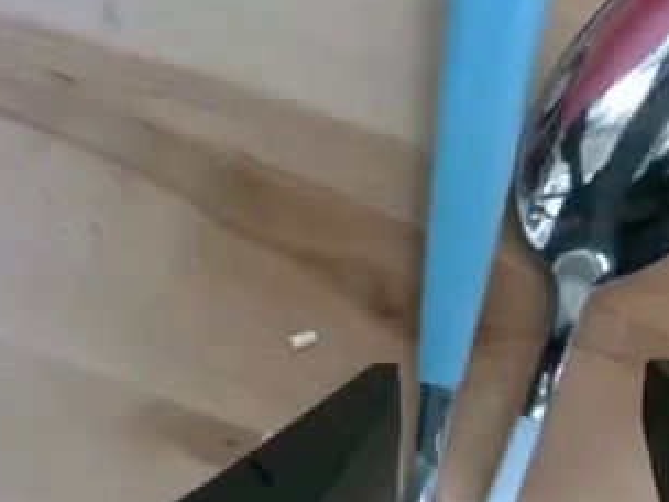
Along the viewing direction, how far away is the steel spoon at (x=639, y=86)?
about 3.8in

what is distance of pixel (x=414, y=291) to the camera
about 4.8in

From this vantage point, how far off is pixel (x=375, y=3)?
about 4.5in

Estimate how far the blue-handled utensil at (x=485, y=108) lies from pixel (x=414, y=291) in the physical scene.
about 1.3in

